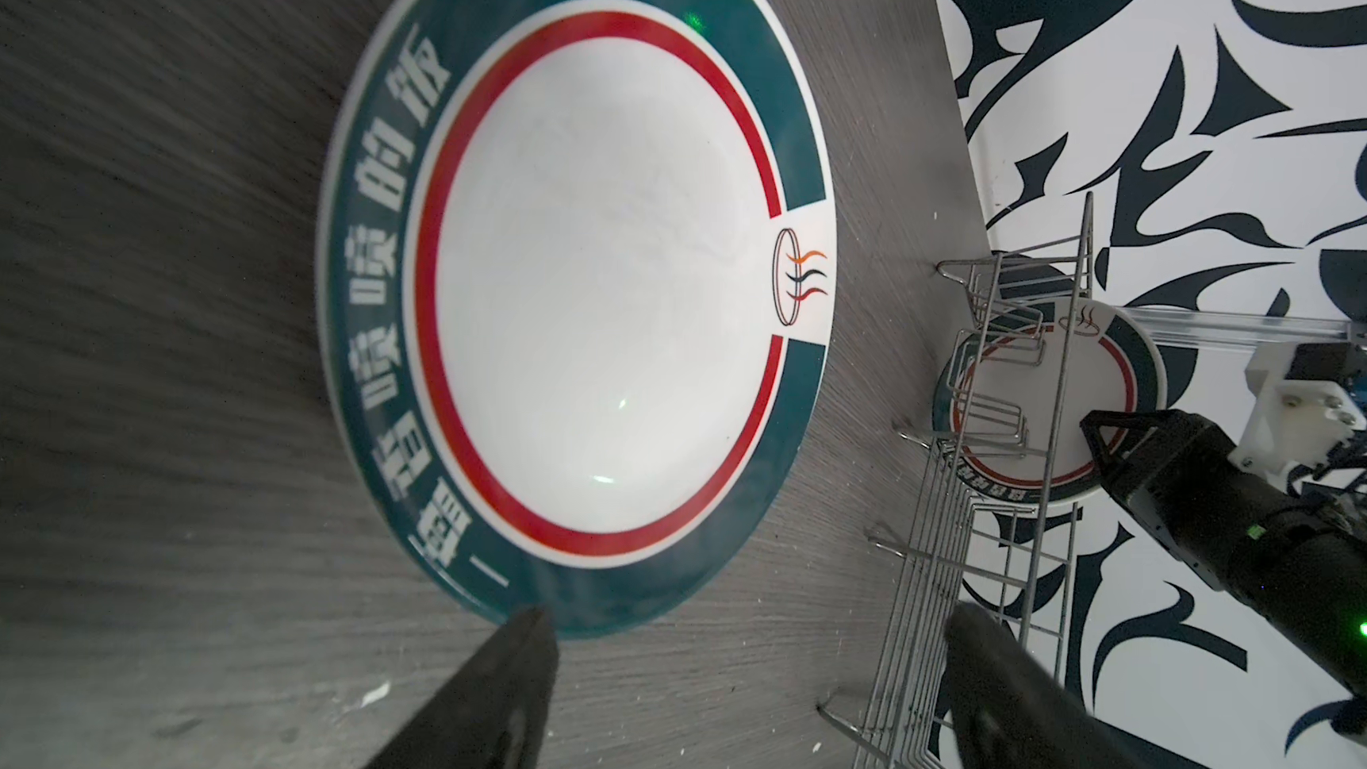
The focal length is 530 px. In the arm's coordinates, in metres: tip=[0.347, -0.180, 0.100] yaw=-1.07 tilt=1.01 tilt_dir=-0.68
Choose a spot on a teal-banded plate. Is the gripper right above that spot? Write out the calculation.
Teal-banded plate: pixel (578, 210)
Spot straight below the gripper: (495, 526)
Error right in the picture ~ 0.036 m
Error up in the picture ~ 0.076 m
Picture right, in the arm's axes = (cos(yaw), sin(yaw)) = (cos(-1.07), sin(-1.07)) = (0.480, -0.877)
Picture up, in the arm's axes = (-sin(yaw), cos(yaw)) = (0.877, 0.480)
Move = error right * picture right + error up * picture up = 0.036 * (0.480, -0.877) + 0.076 * (0.877, 0.480) = (0.084, 0.005) m
Goal = tip + move = (0.347, -0.180) + (0.084, 0.005) = (0.431, -0.175) m
Length of the move = sqrt(0.084**2 + 0.005**2) = 0.084 m
Lined up (within 0.02 m)? 0.084 >= 0.02, so no
